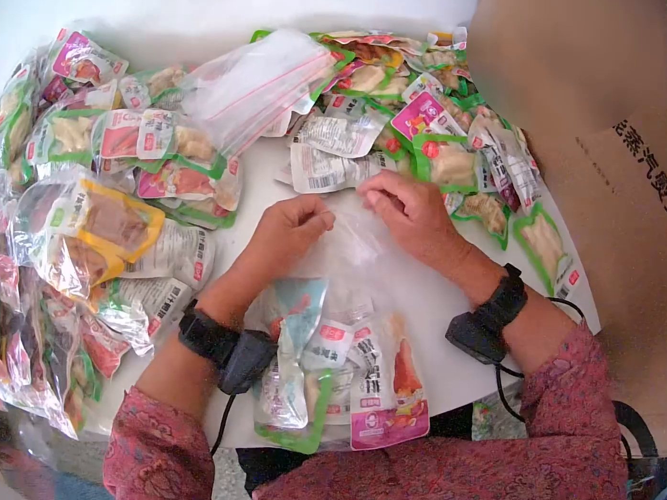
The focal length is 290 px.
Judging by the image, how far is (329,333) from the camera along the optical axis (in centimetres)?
28.0

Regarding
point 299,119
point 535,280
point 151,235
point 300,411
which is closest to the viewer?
point 300,411

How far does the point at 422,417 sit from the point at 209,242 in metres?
0.308

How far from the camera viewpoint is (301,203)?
0.971ft

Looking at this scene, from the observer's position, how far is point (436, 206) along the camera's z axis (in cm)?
26.8

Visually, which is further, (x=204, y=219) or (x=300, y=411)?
(x=204, y=219)

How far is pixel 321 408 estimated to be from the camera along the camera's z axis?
24.2cm

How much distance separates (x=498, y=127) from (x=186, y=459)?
567 millimetres

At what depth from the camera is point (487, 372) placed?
0.280 meters

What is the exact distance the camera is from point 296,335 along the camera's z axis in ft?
0.874

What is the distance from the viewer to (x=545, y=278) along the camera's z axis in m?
0.315

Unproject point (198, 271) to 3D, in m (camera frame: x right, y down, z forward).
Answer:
(-0.149, 0.025, 0.303)

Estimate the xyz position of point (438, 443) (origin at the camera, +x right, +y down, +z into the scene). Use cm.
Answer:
(13.7, 24.0, 29.0)

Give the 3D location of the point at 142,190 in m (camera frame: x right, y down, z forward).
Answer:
(-0.228, -0.071, 0.293)

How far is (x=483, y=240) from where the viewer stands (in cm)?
33.7

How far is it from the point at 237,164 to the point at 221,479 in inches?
43.99

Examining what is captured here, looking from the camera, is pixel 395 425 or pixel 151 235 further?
pixel 151 235

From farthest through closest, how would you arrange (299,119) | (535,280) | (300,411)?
1. (299,119)
2. (535,280)
3. (300,411)

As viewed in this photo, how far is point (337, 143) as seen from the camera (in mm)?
375

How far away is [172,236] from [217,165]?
0.107m

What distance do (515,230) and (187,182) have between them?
1.391 ft

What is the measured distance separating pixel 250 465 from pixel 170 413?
278mm
